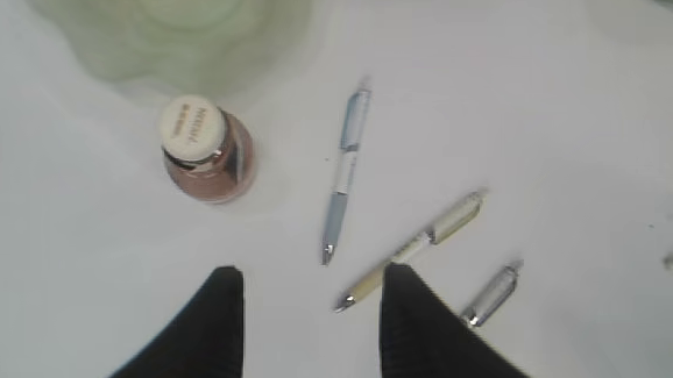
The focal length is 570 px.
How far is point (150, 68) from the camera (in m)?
0.434
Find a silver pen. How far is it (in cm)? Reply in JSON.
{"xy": [359, 102], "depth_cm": 44.0}
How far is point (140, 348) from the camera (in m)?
0.416
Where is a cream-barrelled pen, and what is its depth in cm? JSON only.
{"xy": [465, 211], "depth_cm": 43.3}
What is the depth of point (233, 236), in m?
0.430
